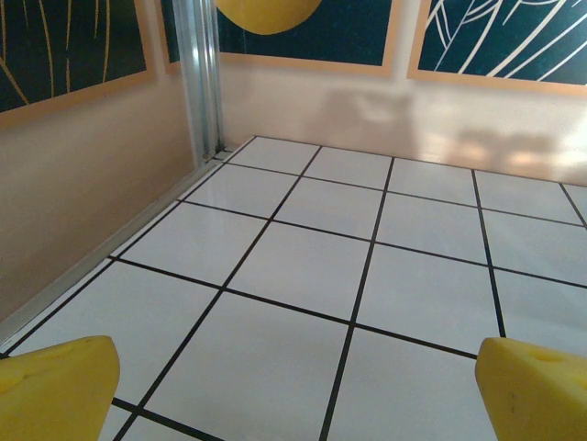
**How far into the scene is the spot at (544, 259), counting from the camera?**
31.4 centimeters

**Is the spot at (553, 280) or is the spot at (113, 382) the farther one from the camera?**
the spot at (553, 280)

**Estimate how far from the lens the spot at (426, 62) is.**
41.9 centimeters

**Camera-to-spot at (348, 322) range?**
25.1 centimeters

